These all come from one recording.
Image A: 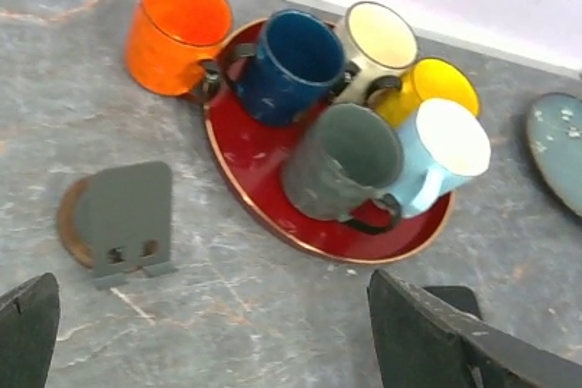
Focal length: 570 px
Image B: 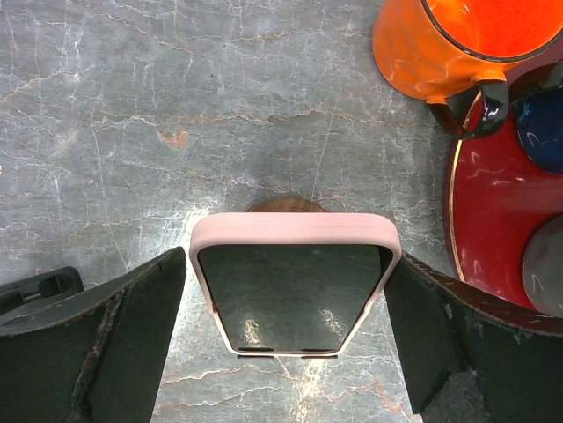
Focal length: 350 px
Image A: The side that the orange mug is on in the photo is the left.
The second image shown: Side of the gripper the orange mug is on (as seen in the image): right
